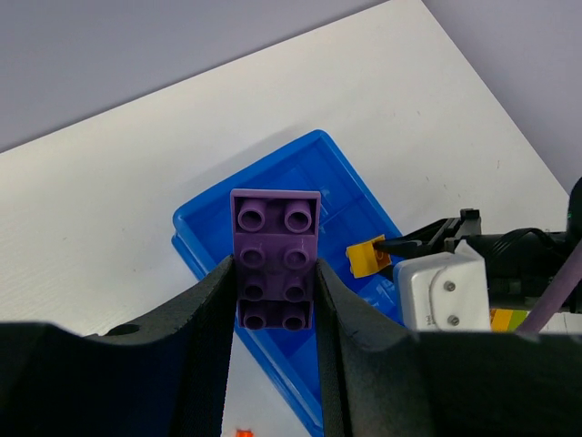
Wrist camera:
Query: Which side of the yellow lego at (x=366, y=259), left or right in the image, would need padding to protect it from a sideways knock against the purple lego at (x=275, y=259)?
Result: left
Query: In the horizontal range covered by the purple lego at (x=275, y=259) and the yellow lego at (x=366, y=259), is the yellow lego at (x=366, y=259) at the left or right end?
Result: right
